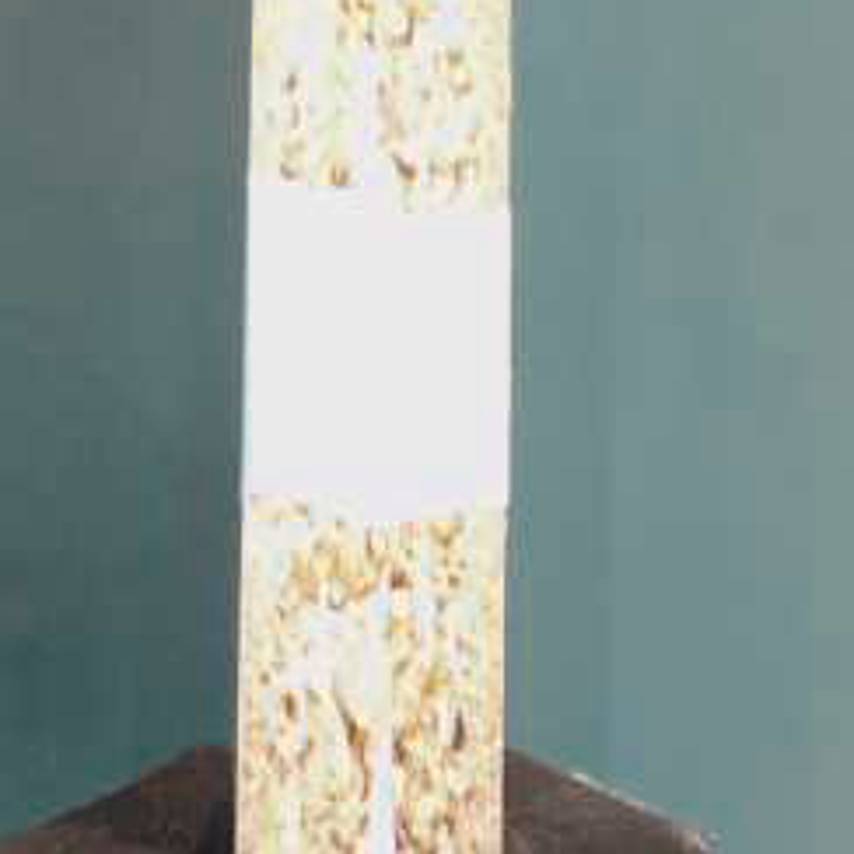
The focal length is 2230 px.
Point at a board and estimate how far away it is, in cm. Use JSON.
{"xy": [379, 432], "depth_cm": 12.6}
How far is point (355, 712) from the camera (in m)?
0.13
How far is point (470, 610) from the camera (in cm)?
11.8
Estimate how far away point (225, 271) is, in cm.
16.2
